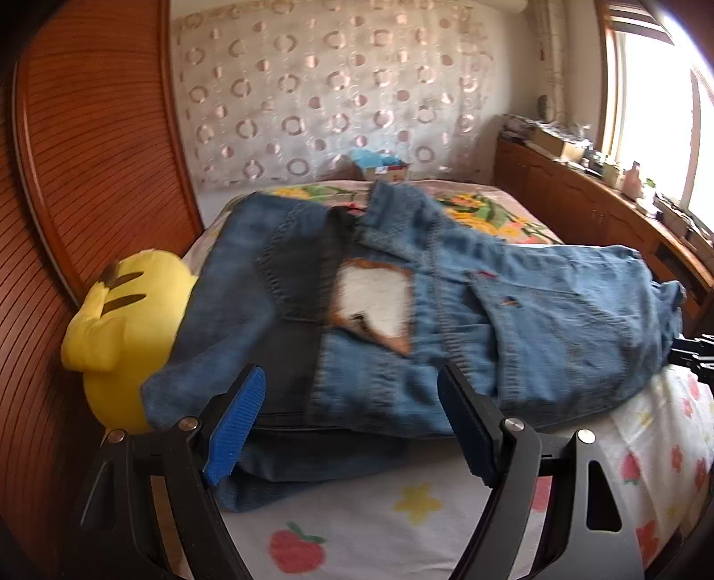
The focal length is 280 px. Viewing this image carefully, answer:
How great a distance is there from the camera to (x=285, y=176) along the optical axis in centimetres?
178.5

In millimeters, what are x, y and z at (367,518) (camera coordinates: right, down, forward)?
(10, 129, 126)

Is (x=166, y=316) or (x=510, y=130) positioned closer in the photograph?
(x=166, y=316)

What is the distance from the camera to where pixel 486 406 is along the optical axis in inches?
3.09

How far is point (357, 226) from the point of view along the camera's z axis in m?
0.205

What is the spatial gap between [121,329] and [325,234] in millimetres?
325

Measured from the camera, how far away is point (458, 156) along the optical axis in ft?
5.819

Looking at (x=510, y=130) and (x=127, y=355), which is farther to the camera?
(x=510, y=130)

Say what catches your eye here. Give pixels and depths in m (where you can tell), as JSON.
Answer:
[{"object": "blue jeans", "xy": [469, 338], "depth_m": 0.165}, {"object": "wooden wall panel", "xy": [89, 156]}, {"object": "yellow plush toy", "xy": [125, 338], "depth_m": 0.289}]

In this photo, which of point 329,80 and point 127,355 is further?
point 329,80

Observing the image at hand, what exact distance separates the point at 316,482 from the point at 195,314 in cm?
15.3

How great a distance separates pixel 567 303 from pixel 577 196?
157.6 centimetres

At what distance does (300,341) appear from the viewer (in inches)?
6.91

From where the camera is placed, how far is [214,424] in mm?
71

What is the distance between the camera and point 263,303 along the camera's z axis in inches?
7.70

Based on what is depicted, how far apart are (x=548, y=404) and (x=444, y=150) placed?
2069 millimetres

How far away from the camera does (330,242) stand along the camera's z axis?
233 mm

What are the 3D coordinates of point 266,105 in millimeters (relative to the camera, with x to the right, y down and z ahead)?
(-556, -1286, 1428)
